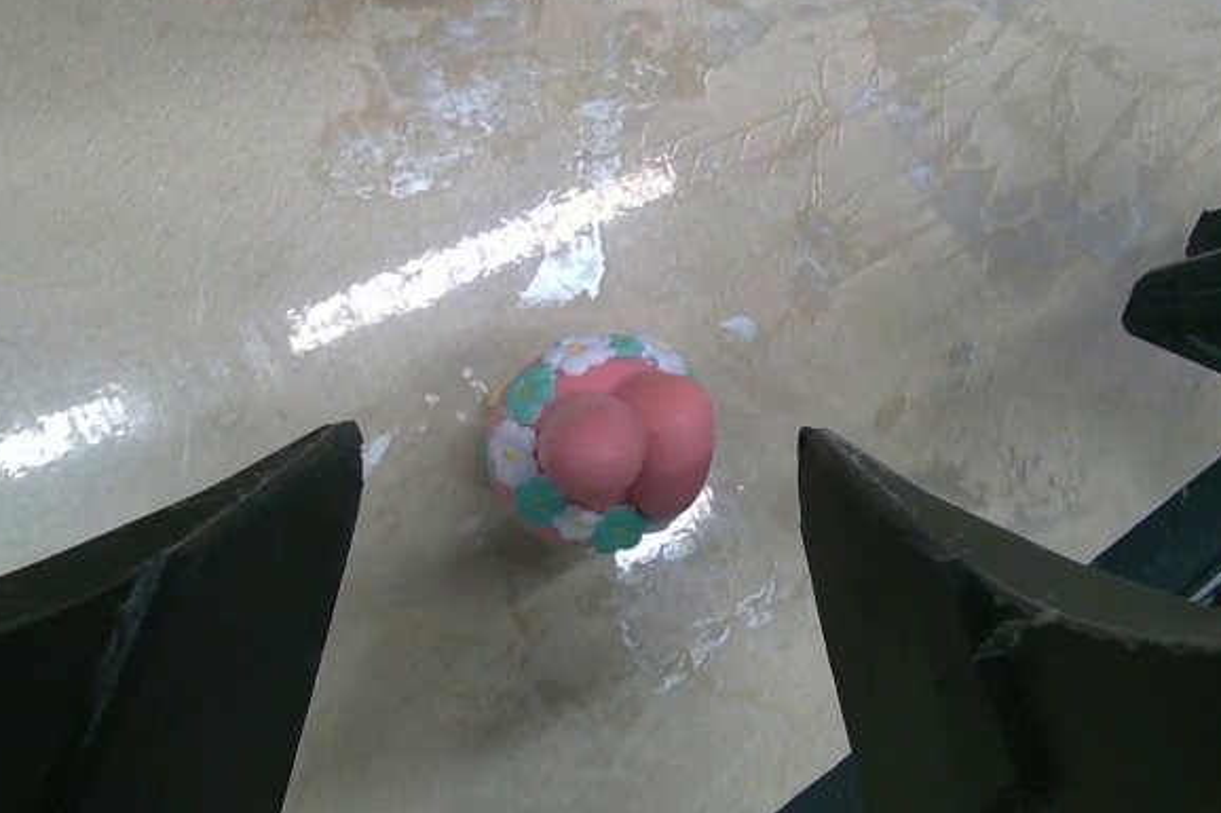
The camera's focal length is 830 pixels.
Does the toy measure less than 2 centimetres from side to side? (Y/N)
N.

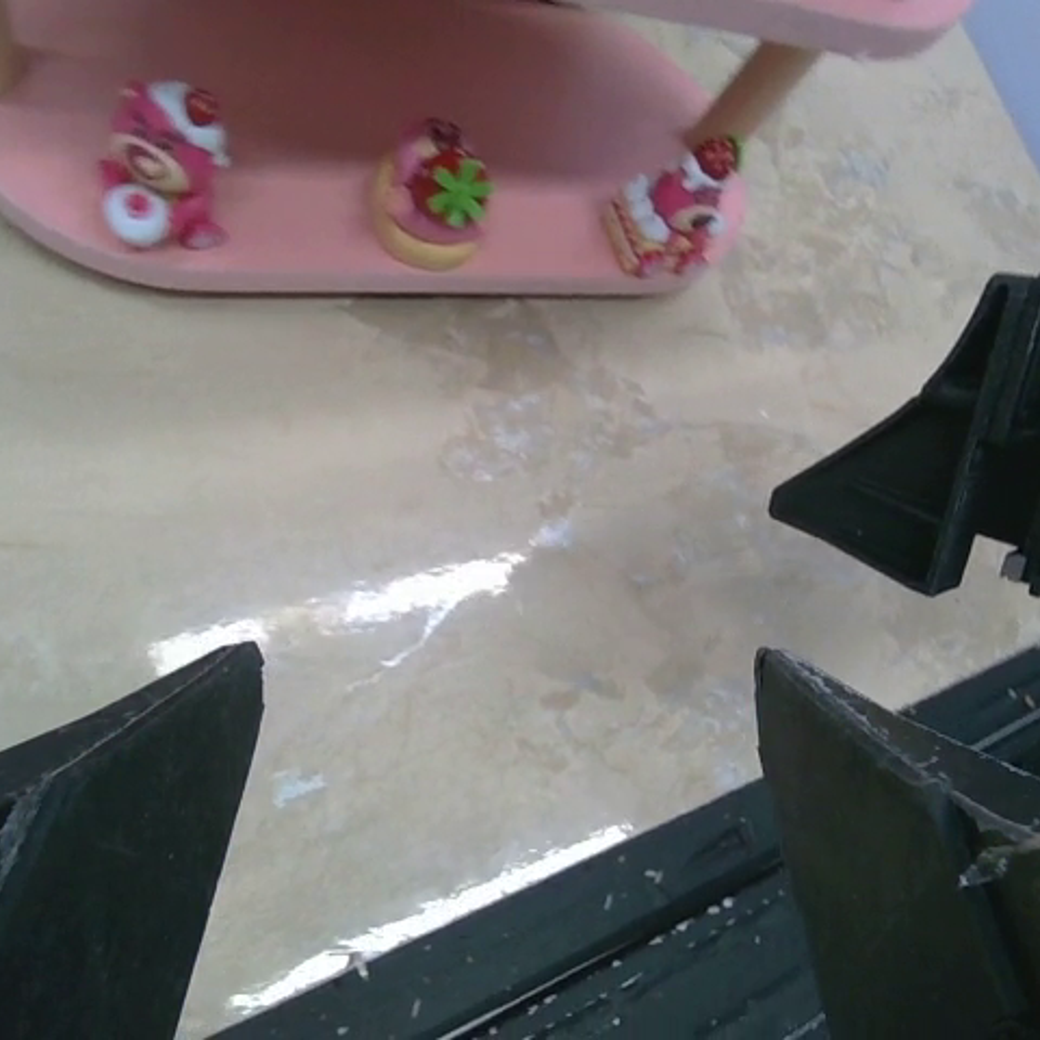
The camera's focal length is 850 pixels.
Does the pink round figurine at (170, 146) measure less than 3 centimetres from side to side? (Y/N)
N.

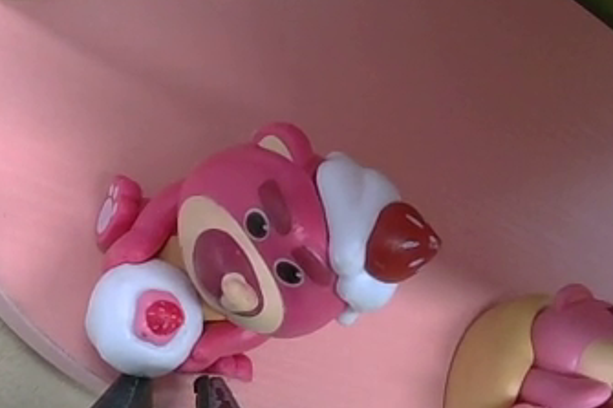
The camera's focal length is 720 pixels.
Does the pink toy at (280, 240) measure less than 2 centimetres from side to side? (Y/N)
N.

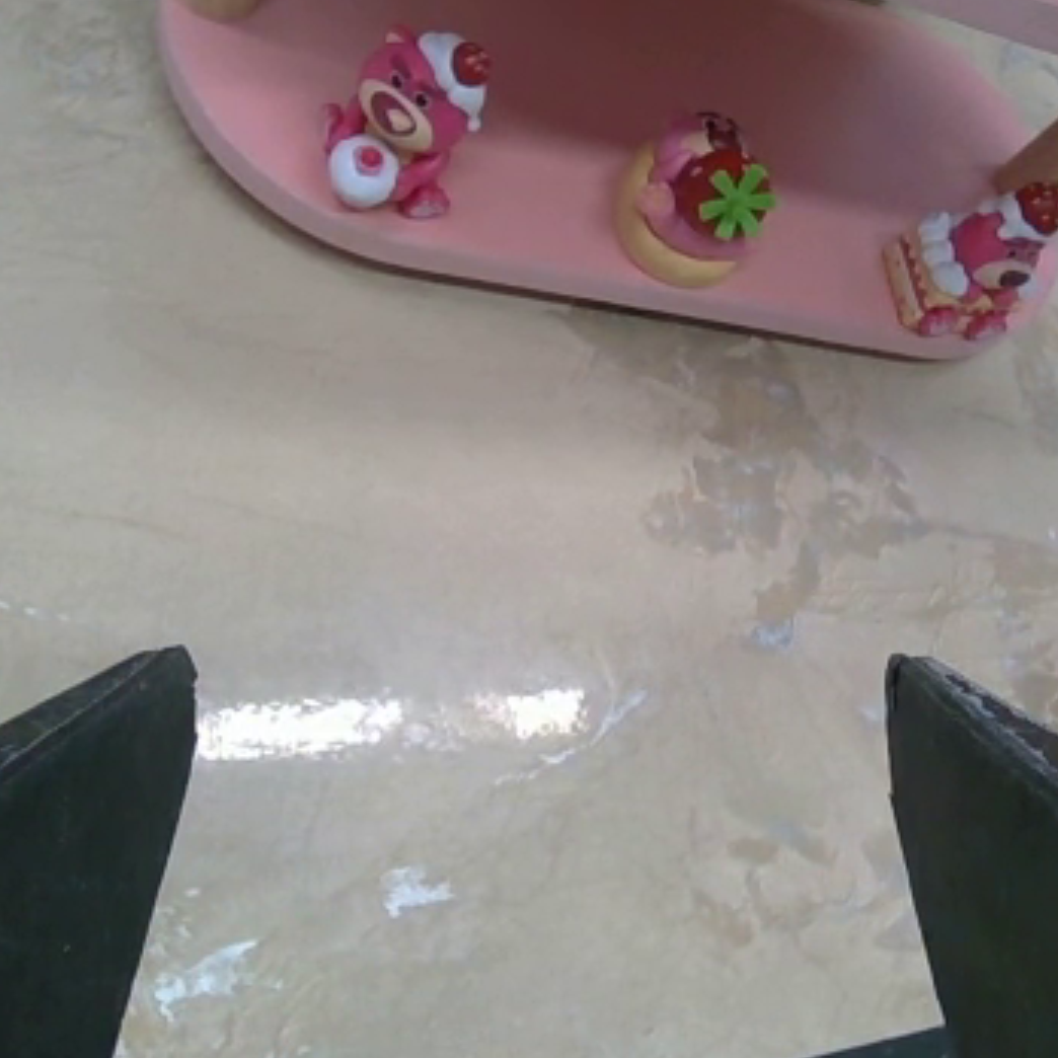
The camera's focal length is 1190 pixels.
Does the pale toy at (691, 208) measure less than 9 centimetres from side to side? (Y/N)
Y.

